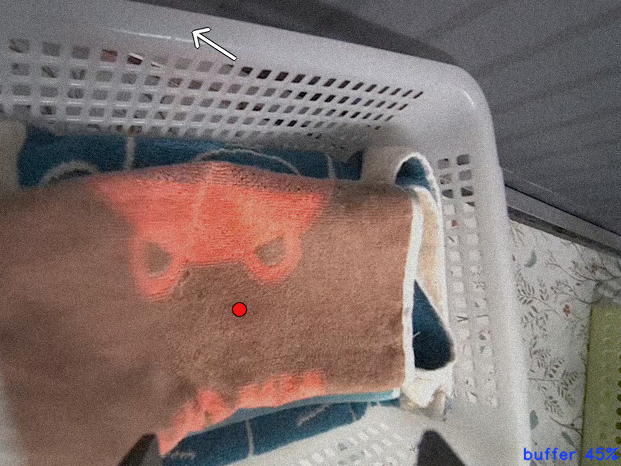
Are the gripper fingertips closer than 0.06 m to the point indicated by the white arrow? no
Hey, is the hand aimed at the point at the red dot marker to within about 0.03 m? no
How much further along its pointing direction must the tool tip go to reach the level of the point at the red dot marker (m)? The point at the red dot marker is 0.133 m ahead.
